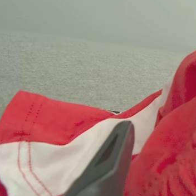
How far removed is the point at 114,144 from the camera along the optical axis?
0.315 feet

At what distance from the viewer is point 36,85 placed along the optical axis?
9.74 inches

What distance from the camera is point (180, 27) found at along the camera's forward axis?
799mm

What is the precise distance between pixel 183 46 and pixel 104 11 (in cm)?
30.2

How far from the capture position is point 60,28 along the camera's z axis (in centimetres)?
67.7

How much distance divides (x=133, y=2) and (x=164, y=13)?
102 mm

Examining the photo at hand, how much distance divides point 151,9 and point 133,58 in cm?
42.0

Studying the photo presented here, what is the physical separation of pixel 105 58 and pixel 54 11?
363 millimetres

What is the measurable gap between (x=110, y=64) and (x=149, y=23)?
1.578 feet

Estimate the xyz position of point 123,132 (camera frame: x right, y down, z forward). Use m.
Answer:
(0.009, 0.012, 0.101)

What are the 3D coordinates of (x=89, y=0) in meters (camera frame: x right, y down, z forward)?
(-0.014, -0.215, 0.659)

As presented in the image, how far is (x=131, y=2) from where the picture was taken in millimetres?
692

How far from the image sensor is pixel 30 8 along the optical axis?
0.631m

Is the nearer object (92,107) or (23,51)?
(92,107)

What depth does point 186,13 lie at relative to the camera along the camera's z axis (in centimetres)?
77.0

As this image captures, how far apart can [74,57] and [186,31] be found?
612 millimetres

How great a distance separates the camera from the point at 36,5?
2.071 feet

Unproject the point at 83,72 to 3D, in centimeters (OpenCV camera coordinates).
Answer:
(-1.3, -2.5, 28.7)

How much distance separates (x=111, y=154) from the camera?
0.091 metres
